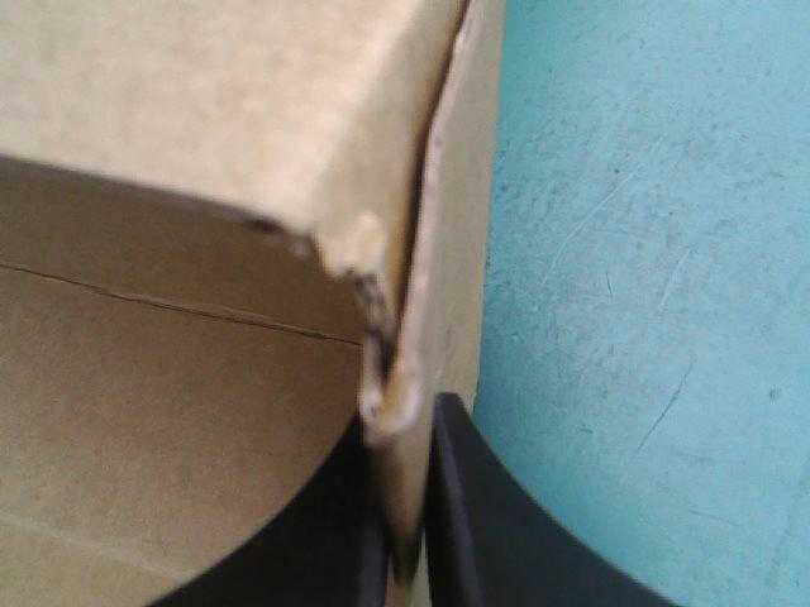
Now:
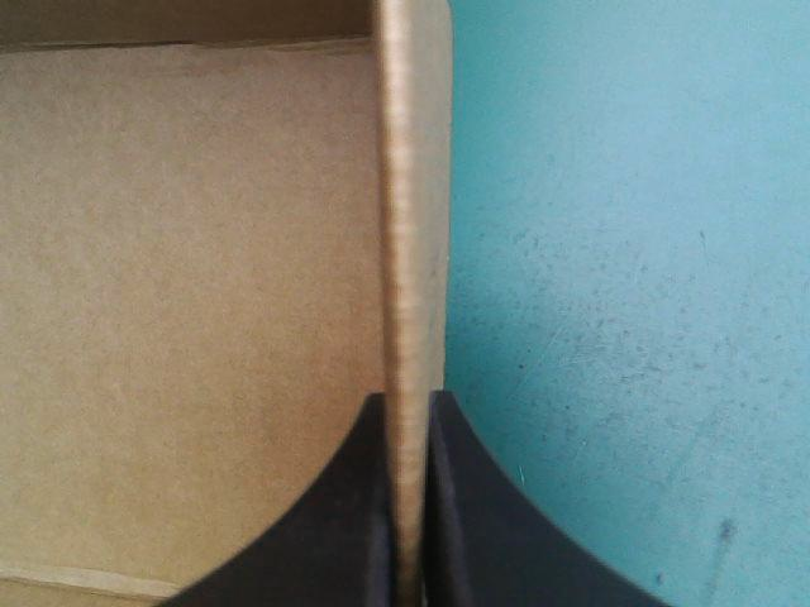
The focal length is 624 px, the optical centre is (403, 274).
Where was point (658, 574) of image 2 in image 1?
[772, 390]
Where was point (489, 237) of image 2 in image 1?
[585, 35]
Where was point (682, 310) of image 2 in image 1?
out of view
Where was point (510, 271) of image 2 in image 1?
[609, 70]
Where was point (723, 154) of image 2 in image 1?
out of view
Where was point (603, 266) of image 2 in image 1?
[719, 66]
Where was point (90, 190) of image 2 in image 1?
out of view
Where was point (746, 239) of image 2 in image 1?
out of view
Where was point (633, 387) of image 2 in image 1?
[750, 192]
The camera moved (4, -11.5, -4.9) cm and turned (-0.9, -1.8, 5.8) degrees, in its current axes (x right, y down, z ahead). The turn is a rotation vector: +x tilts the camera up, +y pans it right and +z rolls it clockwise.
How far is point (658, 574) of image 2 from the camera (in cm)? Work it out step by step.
In image 1: (772, 390)
Lens distortion: small
With the camera's turn undone = (772, 390) rotated by (0.9, 1.8, -5.8) degrees = (808, 343)
Parallax in y = 343 - 574 = -231 px
Pixels from centre = 343 - 274 = 69 px
Depth = (focal length · move down - pixels from centre · move ahead) / parallax = (624 · (-11.5) - 69 · (-4.9)) / (-231) = (-7176 - (-338.1)) / (-231) = -6837.9 / (-231) = 29.6 cm
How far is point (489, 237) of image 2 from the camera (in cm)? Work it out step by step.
In image 1: (585, 35)
Lens distortion: small
With the camera's turn undone = (585, 35) rotated by (0.9, 1.8, -5.8) degrees = (582, 3)
Parallax in y = 3 - 237 = -234 px
Pixels from centre = 3 - 274 = -271 px
Depth = (focal length · move down - pixels from centre · move ahead) / parallax = (624 · (-11.5) - (-271) · (-4.9)) / (-234) = (-7176 - 1327.9) / (-234) = -8503.9 / (-234) = 36.3 cm
